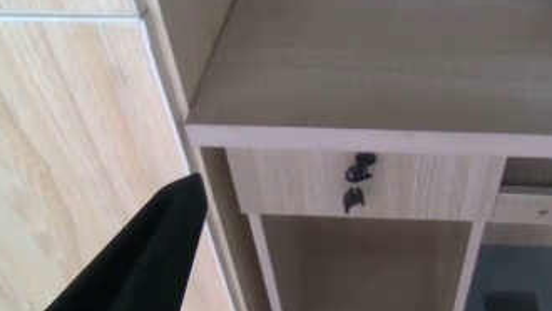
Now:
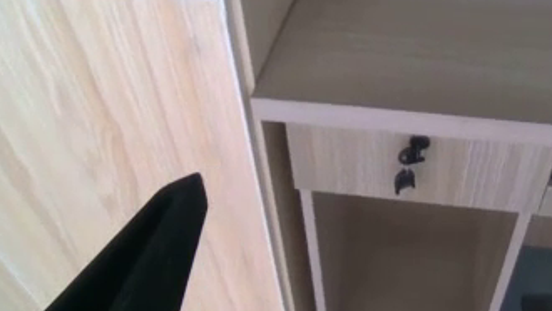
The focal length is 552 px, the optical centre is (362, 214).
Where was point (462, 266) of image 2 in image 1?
[423, 272]
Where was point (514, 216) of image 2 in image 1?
[468, 225]
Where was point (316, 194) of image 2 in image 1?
[265, 217]
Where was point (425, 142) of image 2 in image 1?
[371, 159]
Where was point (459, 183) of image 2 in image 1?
[409, 196]
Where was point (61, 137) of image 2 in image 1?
out of view
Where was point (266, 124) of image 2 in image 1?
[205, 150]
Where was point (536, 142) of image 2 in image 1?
[483, 152]
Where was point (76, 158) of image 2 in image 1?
[2, 197]
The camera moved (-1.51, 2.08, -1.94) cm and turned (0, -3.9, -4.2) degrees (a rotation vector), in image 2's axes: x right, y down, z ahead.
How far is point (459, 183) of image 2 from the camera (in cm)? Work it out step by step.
In image 1: (409, 196)
Lens distortion: small
Without the rotation = (409, 196) rotated by (0, 3.9, 4.2) degrees = (448, 201)
Disparity in y = 201 - 183 = 18 px
Pixels from centre = 201 - 214 = -13 px
Depth = (focal length * move down - pixels from centre * move ahead) / disparity = (552 * 2.08 - (-13) * (-1.94)) / 18 = (1148.16 - 25.22) / 18 = 1122.94 / 18 = 62.4 cm
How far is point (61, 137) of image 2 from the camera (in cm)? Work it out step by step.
In image 1: out of view, so can't triangulate
Depth by eye ≈ 63.7 cm
